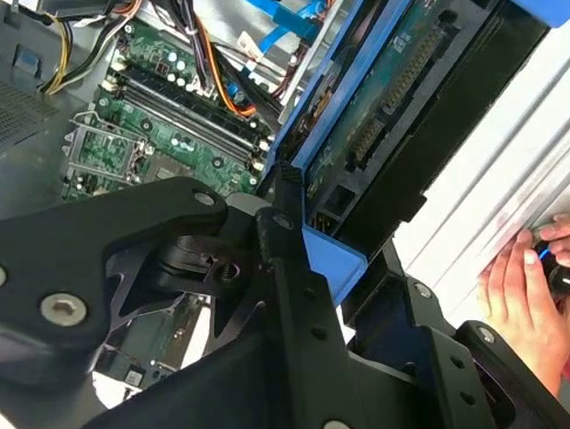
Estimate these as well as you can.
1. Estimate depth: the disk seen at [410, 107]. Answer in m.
Roughly 0.115 meters from the viewpoint.
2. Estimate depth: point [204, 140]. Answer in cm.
Maybe 44.4 centimeters.
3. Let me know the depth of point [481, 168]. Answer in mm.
That's 461 millimeters.
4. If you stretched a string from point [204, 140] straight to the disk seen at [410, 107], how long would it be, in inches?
Just about 13.7 inches.
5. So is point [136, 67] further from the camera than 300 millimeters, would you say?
Yes
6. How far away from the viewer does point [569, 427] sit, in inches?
Point [569, 427] sits about 3.6 inches away.
